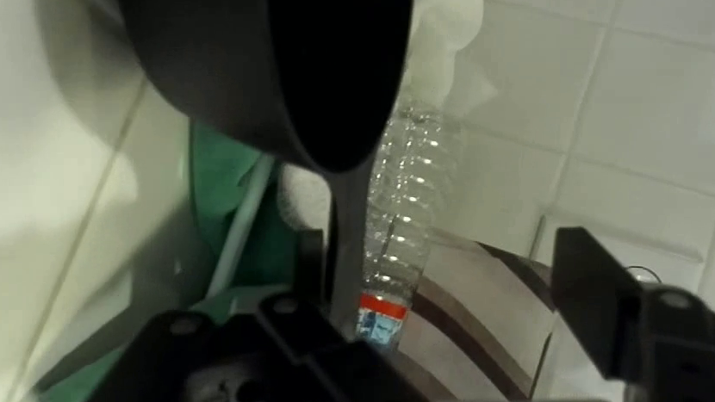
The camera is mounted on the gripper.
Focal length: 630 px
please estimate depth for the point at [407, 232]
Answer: ~14.3 inches
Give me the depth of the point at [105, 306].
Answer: ~7.7 inches
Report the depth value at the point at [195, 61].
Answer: ~5.3 inches
